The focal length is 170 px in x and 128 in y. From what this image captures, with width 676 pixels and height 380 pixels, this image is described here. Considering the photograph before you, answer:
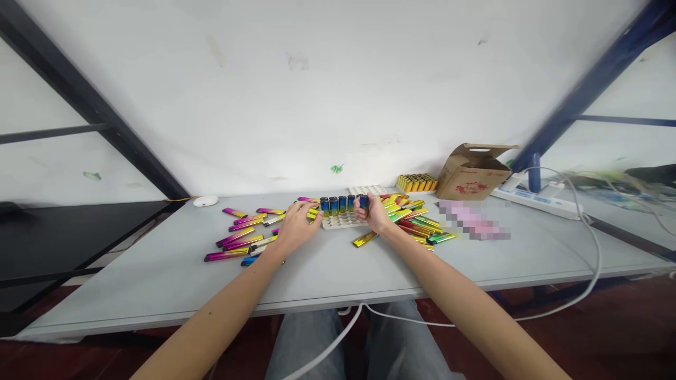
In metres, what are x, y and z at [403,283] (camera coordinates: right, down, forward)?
(0.110, 0.218, 0.297)

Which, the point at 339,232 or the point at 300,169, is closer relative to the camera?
the point at 339,232

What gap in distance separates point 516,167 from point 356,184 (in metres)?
0.585

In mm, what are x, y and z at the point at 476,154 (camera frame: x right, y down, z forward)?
(386, -135, 480)

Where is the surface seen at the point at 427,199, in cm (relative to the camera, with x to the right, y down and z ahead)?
(26.9, 3.6, 52.4)

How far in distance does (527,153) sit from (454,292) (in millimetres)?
659

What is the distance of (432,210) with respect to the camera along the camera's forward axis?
19.12 inches

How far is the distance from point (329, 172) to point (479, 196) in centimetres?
46.9

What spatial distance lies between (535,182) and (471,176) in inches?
11.92

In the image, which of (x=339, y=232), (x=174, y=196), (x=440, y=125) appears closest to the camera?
(x=339, y=232)

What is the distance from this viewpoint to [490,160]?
489 millimetres

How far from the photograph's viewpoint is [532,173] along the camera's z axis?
1.802 feet

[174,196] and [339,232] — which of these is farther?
[174,196]

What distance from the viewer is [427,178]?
54.6 centimetres

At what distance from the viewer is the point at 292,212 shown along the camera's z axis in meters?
0.360

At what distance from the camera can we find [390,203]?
1.597 ft

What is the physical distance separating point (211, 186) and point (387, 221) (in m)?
0.570

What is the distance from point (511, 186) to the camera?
0.537 meters

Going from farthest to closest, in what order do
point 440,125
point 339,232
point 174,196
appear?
point 174,196 > point 440,125 > point 339,232

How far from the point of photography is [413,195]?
0.550 metres

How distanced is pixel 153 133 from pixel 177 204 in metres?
0.281

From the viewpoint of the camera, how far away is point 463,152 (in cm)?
47.9

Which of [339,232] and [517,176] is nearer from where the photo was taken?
[339,232]
